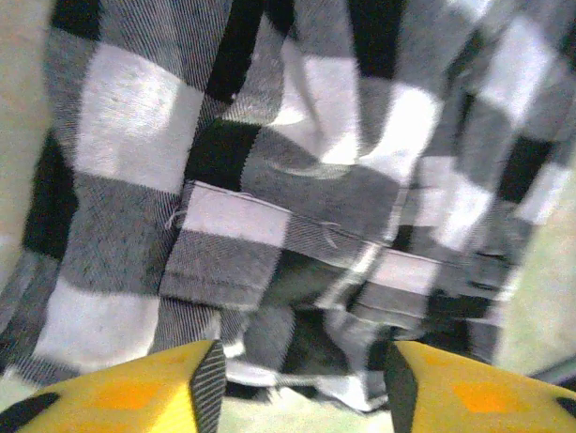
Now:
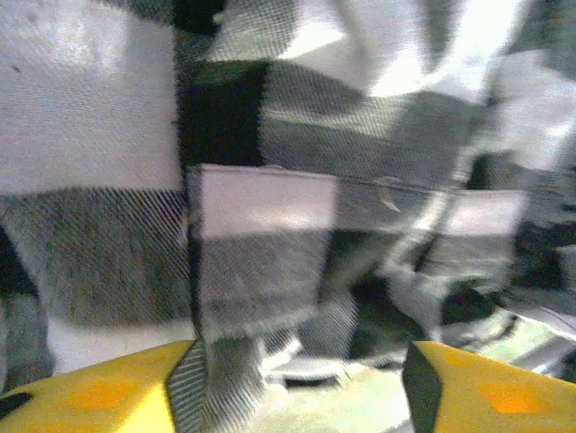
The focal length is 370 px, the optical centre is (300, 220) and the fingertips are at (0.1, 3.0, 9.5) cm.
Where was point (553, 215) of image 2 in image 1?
[461, 287]
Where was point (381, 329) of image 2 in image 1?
[314, 350]
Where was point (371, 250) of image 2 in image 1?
[312, 274]
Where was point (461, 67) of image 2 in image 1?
[392, 156]
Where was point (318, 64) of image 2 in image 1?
[290, 135]
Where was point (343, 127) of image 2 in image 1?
[302, 179]
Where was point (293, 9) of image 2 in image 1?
[280, 100]
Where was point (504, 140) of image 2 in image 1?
[424, 217]
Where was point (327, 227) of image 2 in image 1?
[279, 246]
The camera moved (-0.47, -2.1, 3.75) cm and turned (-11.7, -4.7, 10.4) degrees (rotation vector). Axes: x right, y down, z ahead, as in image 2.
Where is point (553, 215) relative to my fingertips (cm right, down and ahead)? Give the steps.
Match in image 1: (461, 287)
Lens distortion: small
With the camera's turn undone = (461, 287) rotated by (11.7, 4.7, -10.4) degrees = (500, 178)
Disparity in x = 500 - 553 = -53 px
Pixels from centre = 500 - 300 = 200 px
Depth = (focal length * move right - pixels from centre * move ahead) / disparity = (370 * (-0.47) - 200 * 3.75) / (-53) = (-173.9 - 750) / (-53) = -923.9 / (-53) = 17.4 cm
Right of the camera: about 12.1 cm
Down from the camera: about -0.2 cm
From the fingertips = (right, down, depth) - fingertips = (12.1, -0.2, 17.4) - (0.1, 3.0, 9.5) = (12.0, -3.2, 7.9) cm
Would closing now pinch that exact spot? no
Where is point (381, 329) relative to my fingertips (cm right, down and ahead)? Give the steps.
Match in image 1: (314, 350)
Lens distortion: small
With the camera's turn undone = (314, 350) rotated by (11.7, 4.7, -10.4) degrees = (359, 264)
Disparity in y = 264 - 329 = -65 px
Pixels from centre = 264 - 220 = 44 px
Depth = (focal length * move down - pixels from centre * move ahead) / disparity = (370 * (-2.1) - 44 * 3.75) / (-65) = (-777 - 165) / (-65) = -942 / (-65) = 14.5 cm
Right of the camera = (x - centre x) * depth / focal length = (381 - 300) * 14.5 / 370 = 3.2 cm
Down from the camera = (y - centre y) * depth / focal length = (329 - 220) * 14.5 / 370 = 4.3 cm
From the fingertips = (right, down, depth) - fingertips = (3.2, 4.3, 14.5) - (0.1, 3.0, 9.5) = (3.1, 1.3, 5.0) cm
Would closing now pinch that exact spot? no
